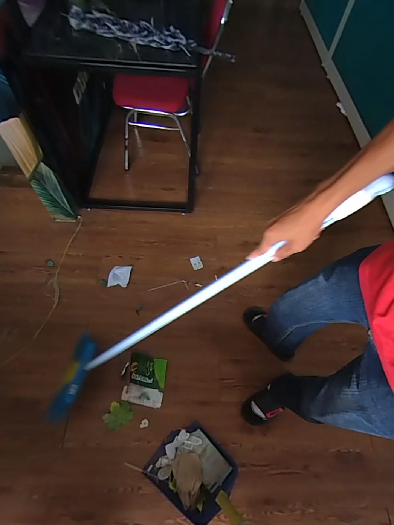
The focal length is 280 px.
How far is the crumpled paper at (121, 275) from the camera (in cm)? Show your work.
Edges: (108, 276), (130, 276)
True span: about 11.4 cm
Apparent span = 130 - 108 = 22 px
Distance = focal length * true span / apparent span = 280 * 11.4 / 22 = 145.1 cm
